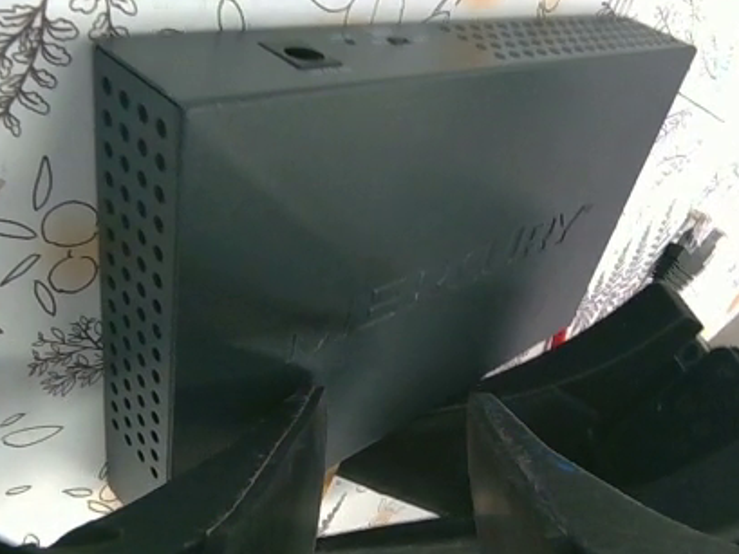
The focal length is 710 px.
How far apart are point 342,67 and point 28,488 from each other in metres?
0.102

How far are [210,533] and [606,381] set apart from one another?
0.503ft

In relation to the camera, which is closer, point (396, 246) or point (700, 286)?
point (396, 246)

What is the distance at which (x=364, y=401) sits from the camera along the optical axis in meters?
0.168

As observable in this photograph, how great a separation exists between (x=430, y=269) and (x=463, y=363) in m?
0.049

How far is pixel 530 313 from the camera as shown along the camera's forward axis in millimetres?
213

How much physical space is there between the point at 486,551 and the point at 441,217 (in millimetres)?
68

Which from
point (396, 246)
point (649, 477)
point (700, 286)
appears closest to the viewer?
point (396, 246)

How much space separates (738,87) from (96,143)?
298 mm

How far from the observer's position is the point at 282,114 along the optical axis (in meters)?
0.104

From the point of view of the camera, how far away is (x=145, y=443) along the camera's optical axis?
13.5 cm

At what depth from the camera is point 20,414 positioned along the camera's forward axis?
13.0 cm

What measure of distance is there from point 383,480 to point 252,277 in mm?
113

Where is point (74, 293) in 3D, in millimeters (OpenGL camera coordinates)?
(-51, -3, -125)

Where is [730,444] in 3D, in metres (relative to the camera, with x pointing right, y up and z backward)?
(0.088, -0.041, -0.165)

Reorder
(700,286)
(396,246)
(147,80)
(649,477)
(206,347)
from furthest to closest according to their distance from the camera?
(700,286)
(649,477)
(396,246)
(206,347)
(147,80)

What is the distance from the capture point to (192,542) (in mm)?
69

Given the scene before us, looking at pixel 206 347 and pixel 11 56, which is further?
pixel 206 347

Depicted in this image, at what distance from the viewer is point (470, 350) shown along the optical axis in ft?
0.643

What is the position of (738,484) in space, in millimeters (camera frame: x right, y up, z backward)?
(86, -48, -158)

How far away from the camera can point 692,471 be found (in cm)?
16.6

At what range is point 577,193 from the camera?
19.1 centimetres

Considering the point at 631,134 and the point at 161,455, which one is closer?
the point at 161,455
